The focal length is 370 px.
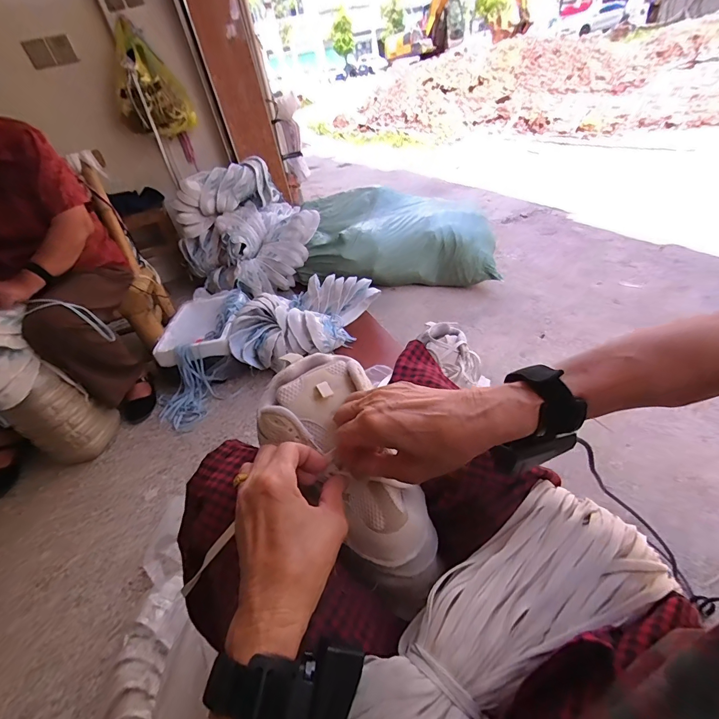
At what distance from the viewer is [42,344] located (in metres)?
0.967

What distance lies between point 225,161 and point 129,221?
51.5 centimetres

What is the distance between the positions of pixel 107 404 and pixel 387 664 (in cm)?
113.8

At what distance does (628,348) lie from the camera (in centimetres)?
28.3

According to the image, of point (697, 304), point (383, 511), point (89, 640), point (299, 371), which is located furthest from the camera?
point (697, 304)

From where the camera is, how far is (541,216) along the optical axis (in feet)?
7.228

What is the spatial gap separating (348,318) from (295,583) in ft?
3.907

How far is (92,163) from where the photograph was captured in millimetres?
1264

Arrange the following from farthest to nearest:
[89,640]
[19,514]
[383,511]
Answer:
[19,514] > [89,640] > [383,511]

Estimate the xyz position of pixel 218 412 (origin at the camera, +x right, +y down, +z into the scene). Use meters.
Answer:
(-0.446, 0.169, 1.184)

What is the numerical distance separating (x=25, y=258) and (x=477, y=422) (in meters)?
1.310

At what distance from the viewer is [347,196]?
69.27 inches

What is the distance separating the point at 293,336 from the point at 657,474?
99.9cm

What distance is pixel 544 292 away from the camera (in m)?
1.550

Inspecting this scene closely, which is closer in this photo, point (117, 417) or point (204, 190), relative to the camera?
point (117, 417)

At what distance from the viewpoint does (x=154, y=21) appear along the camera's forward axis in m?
1.414

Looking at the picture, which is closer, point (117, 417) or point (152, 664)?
point (152, 664)

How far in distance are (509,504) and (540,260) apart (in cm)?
172.4

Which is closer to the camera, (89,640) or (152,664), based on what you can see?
(152,664)

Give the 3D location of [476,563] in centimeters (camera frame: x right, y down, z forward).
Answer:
(9.8, 17.2, 31.5)

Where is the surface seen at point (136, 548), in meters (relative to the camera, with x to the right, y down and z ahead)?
(-0.514, 0.435, 0.859)

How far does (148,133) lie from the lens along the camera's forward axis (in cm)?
154.9

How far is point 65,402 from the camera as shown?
1.020 m
